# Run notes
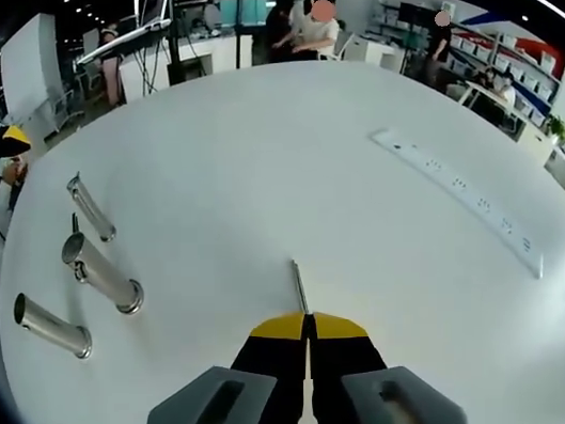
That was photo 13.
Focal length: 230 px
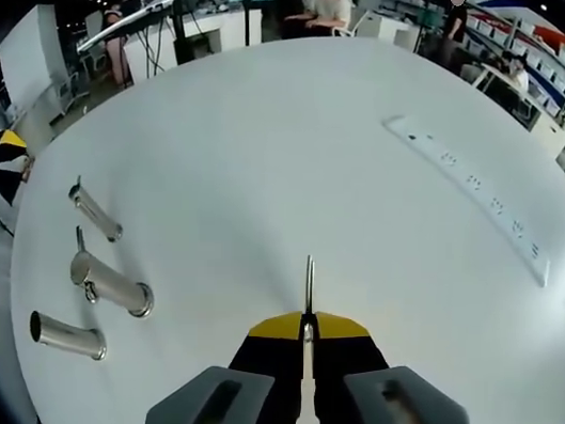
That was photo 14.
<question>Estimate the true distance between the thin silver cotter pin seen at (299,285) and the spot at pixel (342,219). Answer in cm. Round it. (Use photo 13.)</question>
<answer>The distance is about 7 centimetres.</answer>
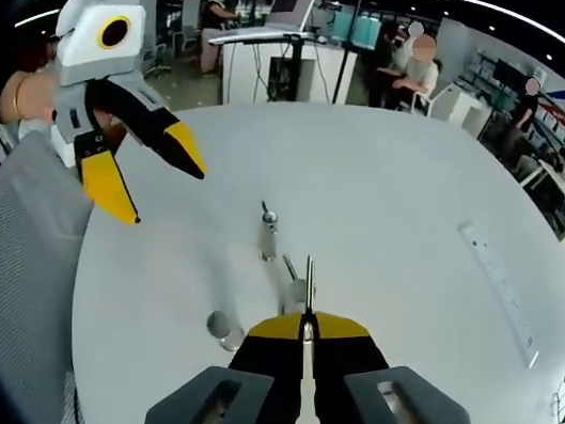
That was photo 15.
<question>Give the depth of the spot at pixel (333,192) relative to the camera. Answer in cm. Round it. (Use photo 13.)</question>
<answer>About 20 centimetres.</answer>
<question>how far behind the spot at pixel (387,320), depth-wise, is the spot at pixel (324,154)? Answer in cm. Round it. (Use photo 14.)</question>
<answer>9 centimetres.</answer>
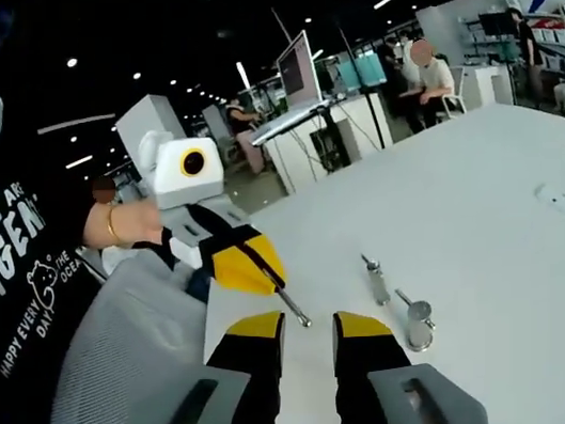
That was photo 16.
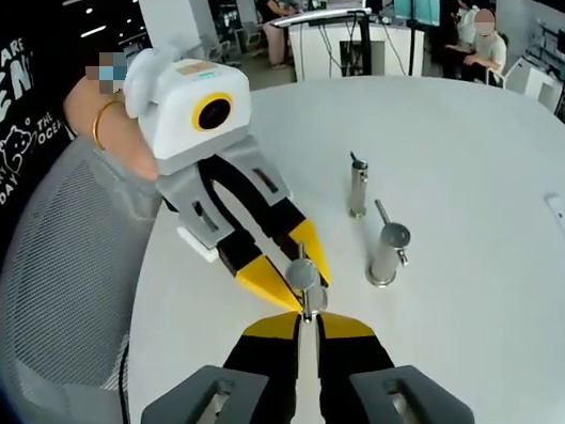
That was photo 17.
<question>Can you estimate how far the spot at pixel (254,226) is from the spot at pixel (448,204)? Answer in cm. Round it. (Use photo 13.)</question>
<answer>Somewhere around 20 centimetres.</answer>
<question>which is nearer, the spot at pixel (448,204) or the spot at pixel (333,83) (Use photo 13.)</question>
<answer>I'd say the spot at pixel (448,204).</answer>
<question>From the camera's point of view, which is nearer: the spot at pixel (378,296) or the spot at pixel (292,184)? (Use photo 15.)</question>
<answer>The spot at pixel (378,296) is closer.</answer>
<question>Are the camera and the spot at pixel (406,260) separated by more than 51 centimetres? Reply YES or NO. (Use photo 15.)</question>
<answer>NO.</answer>
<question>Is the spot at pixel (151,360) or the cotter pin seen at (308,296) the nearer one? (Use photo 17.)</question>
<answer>The cotter pin seen at (308,296) sits closer.</answer>
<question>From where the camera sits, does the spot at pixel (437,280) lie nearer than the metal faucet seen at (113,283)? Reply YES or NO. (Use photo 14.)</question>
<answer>NO.</answer>
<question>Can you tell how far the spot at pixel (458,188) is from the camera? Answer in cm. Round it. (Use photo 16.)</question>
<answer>The spot at pixel (458,188) sits about 31 centimetres away.</answer>
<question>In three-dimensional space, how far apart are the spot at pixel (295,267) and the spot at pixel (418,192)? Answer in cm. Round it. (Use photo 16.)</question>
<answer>roughly 26 centimetres</answer>
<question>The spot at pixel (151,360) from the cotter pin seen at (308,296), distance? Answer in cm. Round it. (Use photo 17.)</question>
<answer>Estimated: 18 centimetres.</answer>
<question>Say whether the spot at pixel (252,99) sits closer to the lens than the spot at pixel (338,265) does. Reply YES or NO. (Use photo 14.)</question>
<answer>NO.</answer>
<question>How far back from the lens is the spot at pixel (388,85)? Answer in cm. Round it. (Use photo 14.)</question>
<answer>Somewhere near 33 centimetres.</answer>
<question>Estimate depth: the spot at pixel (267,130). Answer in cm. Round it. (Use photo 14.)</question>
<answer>It's 24 centimetres away.</answer>
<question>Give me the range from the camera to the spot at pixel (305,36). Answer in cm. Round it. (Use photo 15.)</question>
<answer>Maybe 47 centimetres.</answer>
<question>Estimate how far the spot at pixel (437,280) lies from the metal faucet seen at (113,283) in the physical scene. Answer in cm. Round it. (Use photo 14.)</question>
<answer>Approximately 22 centimetres.</answer>
